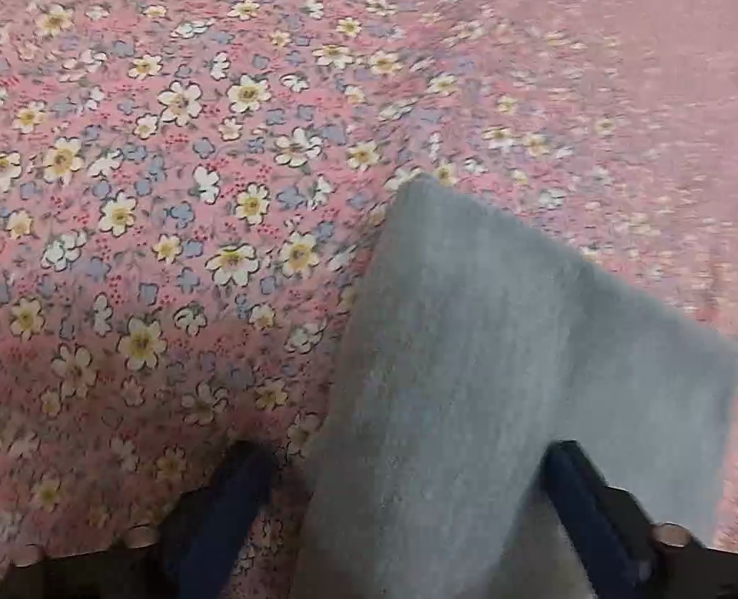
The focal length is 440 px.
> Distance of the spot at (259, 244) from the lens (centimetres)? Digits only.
11.3
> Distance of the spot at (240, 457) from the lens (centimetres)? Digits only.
9.4
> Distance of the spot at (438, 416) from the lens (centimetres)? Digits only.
10.2
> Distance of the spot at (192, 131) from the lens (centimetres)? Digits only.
10.7
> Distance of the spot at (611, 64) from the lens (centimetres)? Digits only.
17.2
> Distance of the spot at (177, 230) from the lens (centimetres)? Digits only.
10.5
